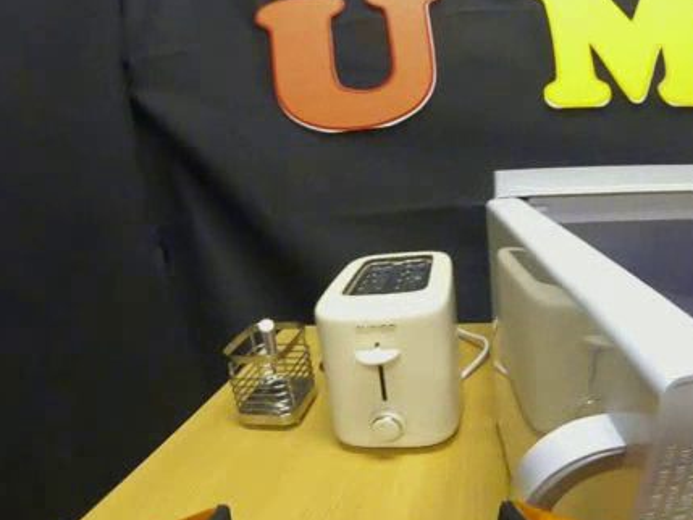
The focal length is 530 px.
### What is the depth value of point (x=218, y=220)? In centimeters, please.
92 centimeters.

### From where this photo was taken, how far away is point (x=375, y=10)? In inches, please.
That's 32 inches.

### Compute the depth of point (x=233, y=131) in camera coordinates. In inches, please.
35 inches from the camera.

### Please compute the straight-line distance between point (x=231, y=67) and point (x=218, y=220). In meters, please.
0.32 meters

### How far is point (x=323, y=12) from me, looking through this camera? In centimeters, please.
It's about 82 centimeters away.

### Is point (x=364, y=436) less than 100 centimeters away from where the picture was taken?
yes

